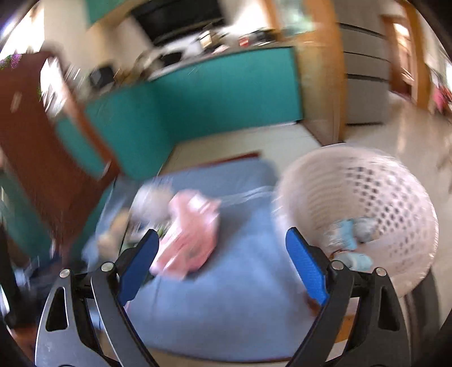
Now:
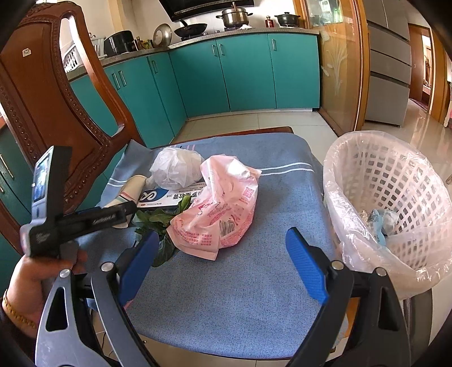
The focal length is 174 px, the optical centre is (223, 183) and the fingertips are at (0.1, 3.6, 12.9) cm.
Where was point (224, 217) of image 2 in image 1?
[188, 244]
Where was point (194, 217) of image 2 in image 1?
[164, 246]
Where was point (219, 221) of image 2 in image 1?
[184, 248]
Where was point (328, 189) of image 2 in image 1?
[275, 214]
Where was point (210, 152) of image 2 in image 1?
[185, 184]
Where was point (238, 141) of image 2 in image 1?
[208, 173]
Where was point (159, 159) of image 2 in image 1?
[137, 198]
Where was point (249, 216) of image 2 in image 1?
[211, 242]
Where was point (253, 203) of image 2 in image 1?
[214, 230]
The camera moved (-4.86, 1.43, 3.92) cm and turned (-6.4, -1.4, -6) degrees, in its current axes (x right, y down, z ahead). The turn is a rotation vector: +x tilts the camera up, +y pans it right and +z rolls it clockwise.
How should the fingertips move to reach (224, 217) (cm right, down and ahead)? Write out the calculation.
Match in image 1: (188, 244)
Lens distortion: too large to triangulate
Depth by eye ≈ 18.9 cm
Right of the camera = (x - centre x) × depth / focal length = (224 - 223) × 18.9 / 174 = 0.1 cm
Down from the camera = (y - centre y) × depth / focal length = (217 - 183) × 18.9 / 174 = 3.7 cm
Offset = (right, down, depth) - fingertips = (0.1, 3.7, 18.9) - (0.1, 3.6, 12.9) = (0.0, 0.1, 6.0) cm
Would closing now pinch that exact spot? no
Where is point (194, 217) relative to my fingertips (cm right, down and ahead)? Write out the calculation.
Match in image 1: (164, 246)
Lens distortion: too large to triangulate
Depth by eye ≈ 17.7 cm
Right of the camera = (x - centre x) × depth / focal length = (194 - 223) × 17.7 / 174 = -2.9 cm
Down from the camera = (y - centre y) × depth / focal length = (217 - 183) × 17.7 / 174 = 3.5 cm
Offset = (right, down, depth) - fingertips = (-2.9, 3.5, 17.7) - (0.1, 3.6, 12.9) = (-3.0, -0.1, 4.8) cm
Would closing now pinch that exact spot? no
